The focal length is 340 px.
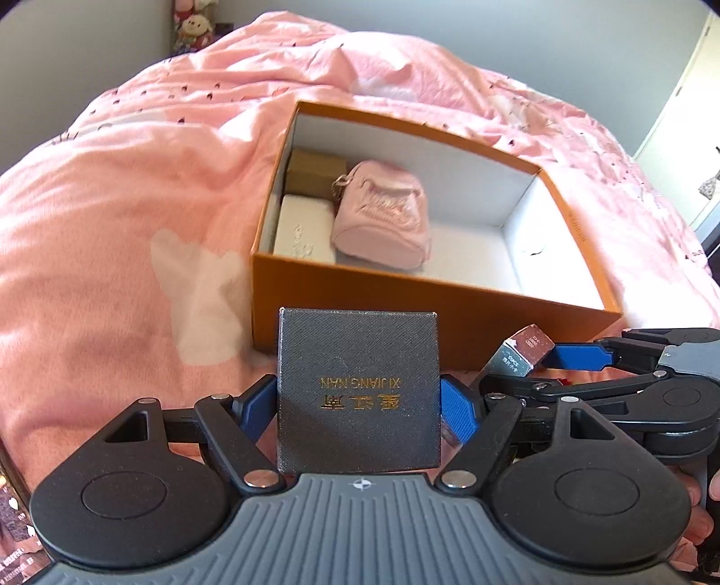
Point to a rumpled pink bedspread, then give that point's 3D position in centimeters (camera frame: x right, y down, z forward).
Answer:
(126, 234), at (-15.0, -4.2, 17.4)

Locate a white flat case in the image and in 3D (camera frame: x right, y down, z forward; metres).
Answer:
[304,232], at (-0.053, -0.063, 0.301)

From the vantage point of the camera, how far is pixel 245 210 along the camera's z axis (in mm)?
306

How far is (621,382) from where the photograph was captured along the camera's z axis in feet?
0.388

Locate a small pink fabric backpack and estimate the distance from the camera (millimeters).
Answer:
(383, 216), 298 millimeters

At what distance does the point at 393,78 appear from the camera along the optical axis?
1.854ft

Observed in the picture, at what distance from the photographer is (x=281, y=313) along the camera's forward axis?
139mm

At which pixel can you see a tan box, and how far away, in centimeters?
(315, 169), 31.2 centimeters

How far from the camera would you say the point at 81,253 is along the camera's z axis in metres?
0.138

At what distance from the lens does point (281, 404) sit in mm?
129

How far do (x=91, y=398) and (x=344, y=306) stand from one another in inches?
6.03

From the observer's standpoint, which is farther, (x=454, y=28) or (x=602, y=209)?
(x=454, y=28)

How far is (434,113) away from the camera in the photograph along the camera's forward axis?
555 mm

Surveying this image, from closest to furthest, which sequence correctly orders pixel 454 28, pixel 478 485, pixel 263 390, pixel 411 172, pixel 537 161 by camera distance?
pixel 478 485, pixel 263 390, pixel 411 172, pixel 537 161, pixel 454 28

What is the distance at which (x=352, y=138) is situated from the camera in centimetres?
32.5

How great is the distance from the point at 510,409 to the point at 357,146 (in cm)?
31.6

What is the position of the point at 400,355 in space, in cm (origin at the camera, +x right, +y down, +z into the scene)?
(1.6, 2.3, 14.2)

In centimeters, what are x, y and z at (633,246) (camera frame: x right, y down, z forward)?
(34.8, -6.9, 32.4)

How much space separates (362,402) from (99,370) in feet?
0.430

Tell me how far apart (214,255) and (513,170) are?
339 mm

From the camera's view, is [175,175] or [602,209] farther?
[602,209]
